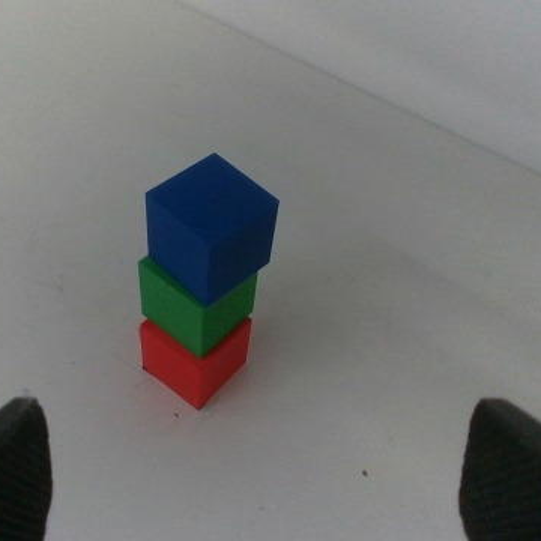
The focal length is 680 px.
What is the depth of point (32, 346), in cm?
46.0
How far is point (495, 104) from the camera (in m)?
0.57
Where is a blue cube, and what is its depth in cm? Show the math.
Position in the image: (211, 209)
Opposite edges: (166, 180), (256, 271)
Span in the image = sqrt((256 - 166)^2 + (271 - 180)^2) = 128 px
Physical span: about 6.9 cm
Distance = focal length * physical span / span in the image = 680 * 6.9 / 128 = 36.7 cm
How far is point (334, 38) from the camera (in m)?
0.64
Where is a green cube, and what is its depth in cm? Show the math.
Position in the image: (197, 323)
Opposite edges: (142, 302), (244, 318)
Span in the image = sqrt((244 - 142)^2 + (318 - 302)^2) = 103 px
Physical span: about 6.1 cm
Distance = focal length * physical span / span in the image = 680 * 6.1 / 103 = 40.3 cm
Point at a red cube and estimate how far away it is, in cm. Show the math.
Position in the image: (191, 374)
Opposite edges: (142, 365), (243, 362)
Span in the image = sqrt((243 - 142)^2 + (365 - 362)^2) = 101 px
Physical span: about 6.6 cm
Distance = focal length * physical span / span in the image = 680 * 6.6 / 101 = 44.4 cm
